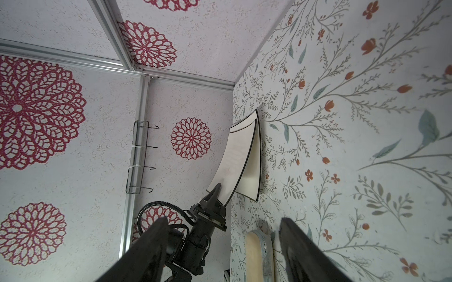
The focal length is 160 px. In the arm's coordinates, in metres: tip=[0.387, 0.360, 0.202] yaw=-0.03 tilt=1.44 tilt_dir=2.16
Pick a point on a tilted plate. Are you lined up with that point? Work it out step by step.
Tilted plate: at (232, 166)
Where the gripper would land, going straight down: (429, 224)
Error right in the picture ~ -0.334 m
Error up in the picture ~ 0.145 m
Picture right, in the arm's axes = (cos(yaw), sin(yaw)) = (cos(-0.03), sin(-0.03)) = (1.000, -0.030)
Picture up, in the arm's axes = (-sin(yaw), cos(yaw)) = (0.030, 1.000)
Move = error right * picture right + error up * picture up = -0.334 * (1.000, -0.030) + 0.145 * (0.030, 1.000) = (-0.330, 0.155) m
Goal = tip + move = (0.387, 0.360) + (-0.330, 0.155) = (0.057, 0.515) m
Length of the move = sqrt((-0.330)**2 + 0.155**2) = 0.365 m
Lined up (within 0.02 m)? 0.365 >= 0.02, so no
